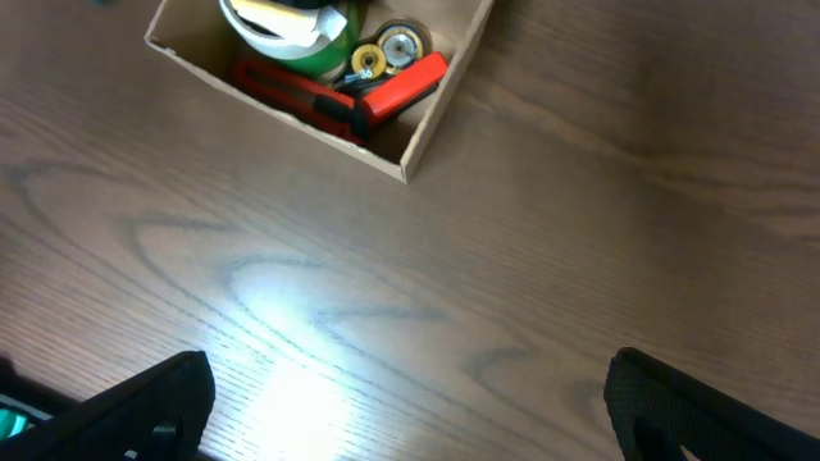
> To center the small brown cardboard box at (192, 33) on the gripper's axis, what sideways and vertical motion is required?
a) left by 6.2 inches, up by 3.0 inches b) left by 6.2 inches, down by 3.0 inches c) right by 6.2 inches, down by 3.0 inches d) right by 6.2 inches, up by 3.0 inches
a) left by 6.2 inches, up by 3.0 inches
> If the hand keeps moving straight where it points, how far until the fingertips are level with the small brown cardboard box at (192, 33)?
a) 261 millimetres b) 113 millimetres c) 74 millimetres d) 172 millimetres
a) 261 millimetres
